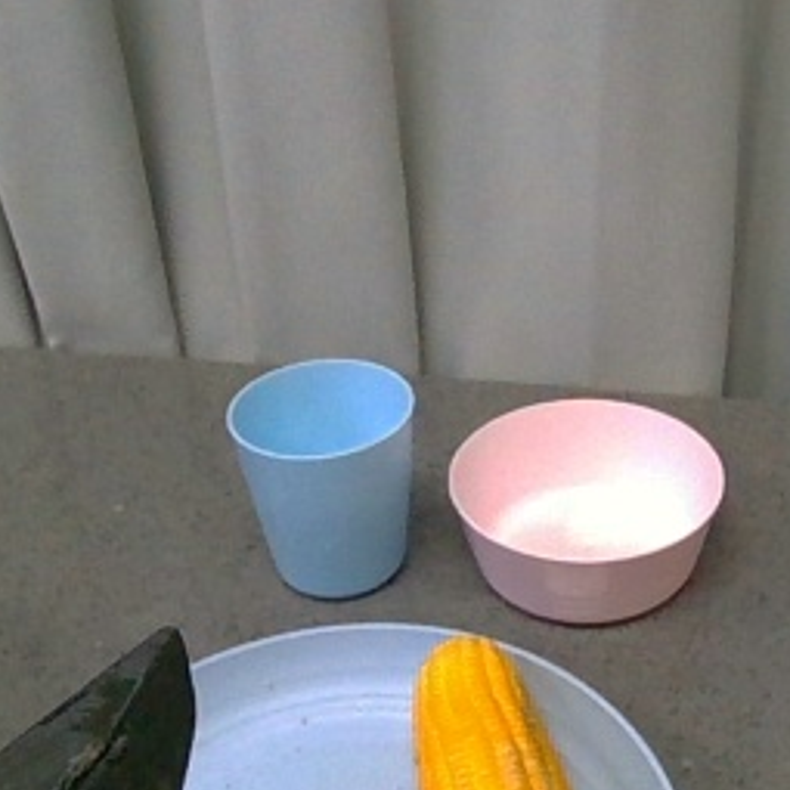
**Any idea how wide the bowl located at x=583, y=500 is?**
Just about 11.2 cm.

**Work out how long the cup located at x=320, y=429 is.**
Looks like 10.3 cm.

**how wide would u say the cup located at x=320, y=429 is**
It measures about 6.6 cm.

